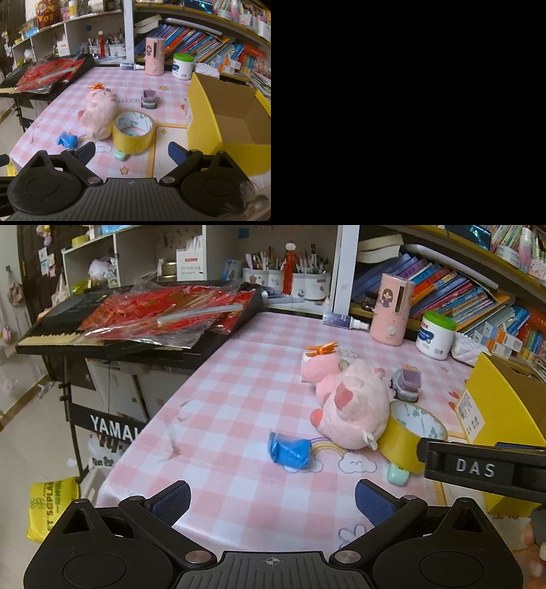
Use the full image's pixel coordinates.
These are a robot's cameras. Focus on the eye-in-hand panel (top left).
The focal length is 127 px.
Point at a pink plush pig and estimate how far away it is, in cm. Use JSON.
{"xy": [98, 112], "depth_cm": 23.7}
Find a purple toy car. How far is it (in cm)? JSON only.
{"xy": [149, 100], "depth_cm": 33.8}
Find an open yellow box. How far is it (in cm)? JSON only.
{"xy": [228, 122], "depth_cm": 29.7}
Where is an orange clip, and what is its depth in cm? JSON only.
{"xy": [96, 85], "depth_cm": 34.0}
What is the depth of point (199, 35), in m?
0.492
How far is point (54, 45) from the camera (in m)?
0.895
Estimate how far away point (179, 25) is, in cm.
50.2
